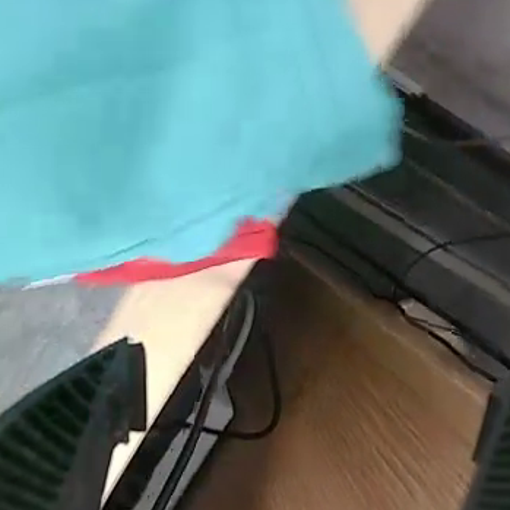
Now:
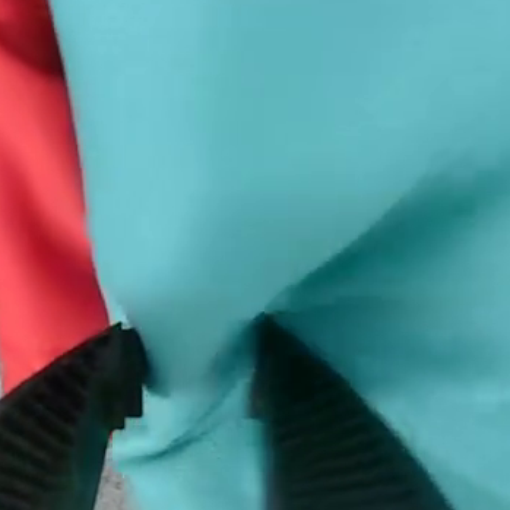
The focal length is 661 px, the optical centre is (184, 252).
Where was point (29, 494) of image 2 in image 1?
on the gripper
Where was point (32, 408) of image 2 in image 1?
on the gripper
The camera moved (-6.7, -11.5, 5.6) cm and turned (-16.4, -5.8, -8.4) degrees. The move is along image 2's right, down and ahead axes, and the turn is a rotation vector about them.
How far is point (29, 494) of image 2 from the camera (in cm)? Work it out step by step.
In image 1: it moves with the camera, so can't triangulate
Estimated depth ≈ 8.9 cm
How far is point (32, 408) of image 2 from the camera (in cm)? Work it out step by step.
In image 1: it moves with the camera, so can't triangulate
Estimated depth ≈ 10.5 cm
